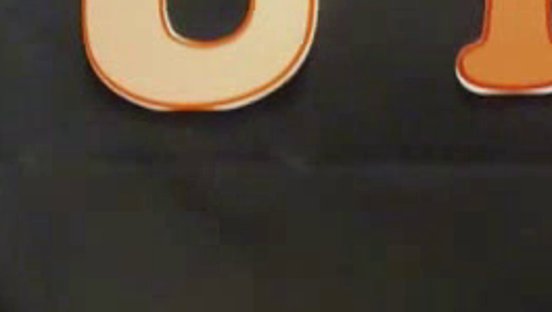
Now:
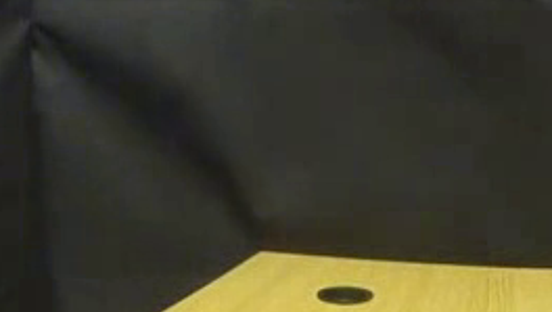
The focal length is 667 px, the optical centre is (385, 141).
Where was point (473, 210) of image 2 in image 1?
out of view
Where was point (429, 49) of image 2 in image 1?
[183, 210]
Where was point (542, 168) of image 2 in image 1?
out of view
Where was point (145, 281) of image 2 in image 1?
out of view
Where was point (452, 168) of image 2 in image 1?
out of view
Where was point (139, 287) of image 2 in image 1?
out of view
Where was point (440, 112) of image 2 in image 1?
[198, 271]
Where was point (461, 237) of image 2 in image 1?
out of view
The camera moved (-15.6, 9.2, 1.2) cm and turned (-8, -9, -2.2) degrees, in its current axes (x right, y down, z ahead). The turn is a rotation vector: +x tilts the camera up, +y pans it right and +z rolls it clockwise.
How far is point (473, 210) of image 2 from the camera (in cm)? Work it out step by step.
Same point in image 1: out of view, so can't triangulate
Depth ≈ 75.0 cm
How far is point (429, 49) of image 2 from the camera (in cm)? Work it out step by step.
Same point in image 1: (183, 210)
Lens distortion: too large to triangulate
Depth ≈ 71.8 cm
